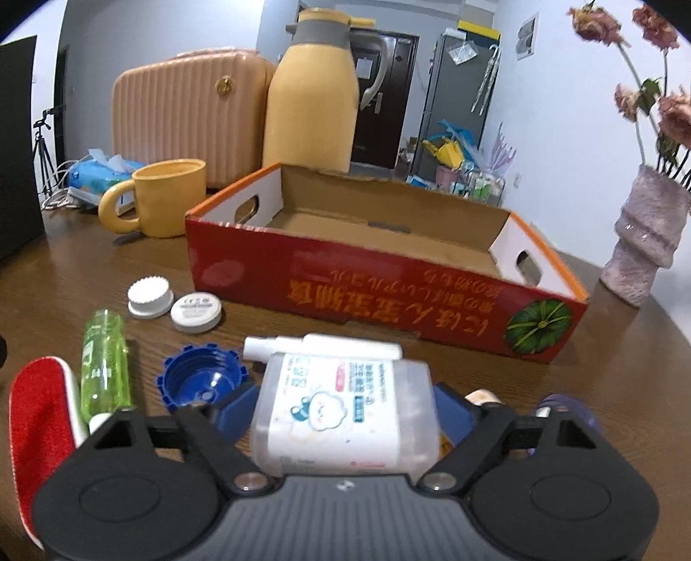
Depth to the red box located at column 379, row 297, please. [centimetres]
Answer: ~23.3 cm.
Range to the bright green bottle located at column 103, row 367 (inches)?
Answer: ~5.7 in.
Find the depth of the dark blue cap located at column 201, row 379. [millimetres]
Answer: ~183 mm.
